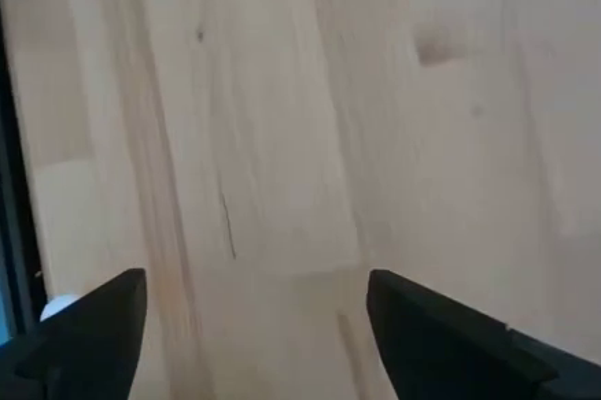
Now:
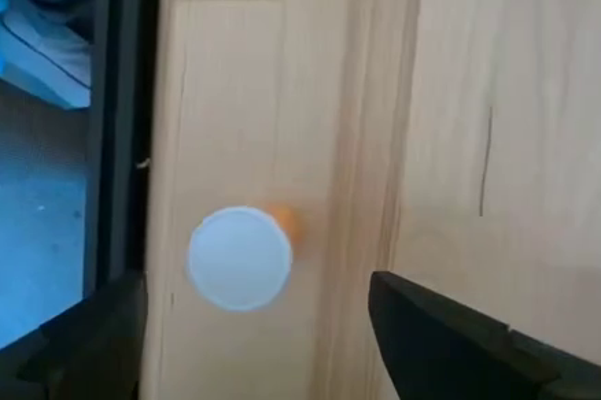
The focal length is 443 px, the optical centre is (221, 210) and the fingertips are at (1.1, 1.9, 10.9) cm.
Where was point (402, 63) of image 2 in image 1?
[169, 183]
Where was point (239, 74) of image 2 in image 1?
[78, 206]
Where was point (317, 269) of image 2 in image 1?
[155, 308]
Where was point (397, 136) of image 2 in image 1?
[177, 225]
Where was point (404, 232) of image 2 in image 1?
[195, 274]
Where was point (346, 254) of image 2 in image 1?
[167, 294]
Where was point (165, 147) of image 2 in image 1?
[48, 259]
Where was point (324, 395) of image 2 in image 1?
[180, 395]
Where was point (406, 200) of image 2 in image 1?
[192, 256]
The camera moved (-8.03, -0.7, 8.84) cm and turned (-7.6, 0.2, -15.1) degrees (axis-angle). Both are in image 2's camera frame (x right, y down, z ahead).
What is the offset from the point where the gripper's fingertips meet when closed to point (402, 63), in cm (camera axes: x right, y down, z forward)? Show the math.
Same point in image 1: (169, 183)
Lens distortion: small
Without the rotation = (169, 183) rotated by (7.6, -0.2, 15.1) degrees = (183, 111)
Parallax in x = 183 − 402 = -219 px
Pixels from centre = 183 − 221 = -38 px
Depth = (focal length × move right − pixels from centre × move ahead) ÷ parallax = (443 × (-8.03) − (-38) × 8.84) ÷ (-219) = (-3557.29 − (-335.92)) ÷ (-219) = -3221.37 ÷ (-219) = 14.7 cm
Right of the camera = (x − centre x) × depth ÷ focal length = (402 − 221) × 14.7 ÷ 443 = 6.0 cm
Down from the camera = (y − centre y) × depth ÷ focal length = (63 − 210) × 14.7 ÷ 443 = -4.9 cm
Offset = (right, down, depth) − fingertips = (6.0, -4.9, 14.7) − (1.1, 1.9, 10.9) = (4.9, -6.8, 3.8) cm
Between the fingers? no
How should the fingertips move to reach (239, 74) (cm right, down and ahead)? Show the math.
Same point in image 1: (78, 206)
Lens distortion: small
Without the rotation = (78, 206) rotated by (7.6, -0.2, 15.1) degrees = (88, 109)
Parallax in x = 88 − 239 = -151 px
Pixels from centre = 88 − 221 = -133 px
Depth = (focal length × move right − pixels from centre × move ahead) ÷ parallax = (443 × (-8.03) − (-133) × 8.84) ÷ (-151) = (-3557.29 − (-1175.72)) ÷ (-151) = -2381.57 ÷ (-151) = 15.8 cm
Right of the camera = (x − centre x) × depth ÷ focal length = (239 − 221) × 15.8 ÷ 443 = 0.6 cm
Down from the camera = (y − centre y) × depth ÷ focal length = (74 − 210) × 15.8 ÷ 443 = -4.9 cm
Offset = (right, down, depth) − fingertips = (0.6, -4.9, 15.8) − (1.1, 1.9, 10.9) = (-0.5, -6.8, 4.9) cm
Between the fingers? no
